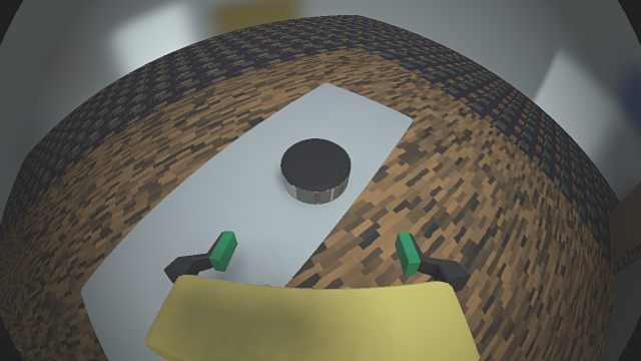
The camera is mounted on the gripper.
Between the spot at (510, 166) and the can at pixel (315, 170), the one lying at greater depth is the spot at (510, 166).
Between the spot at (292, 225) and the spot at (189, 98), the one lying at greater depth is the spot at (189, 98).
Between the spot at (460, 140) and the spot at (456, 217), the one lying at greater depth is the spot at (460, 140).
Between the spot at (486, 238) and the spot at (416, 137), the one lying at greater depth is the spot at (416, 137).
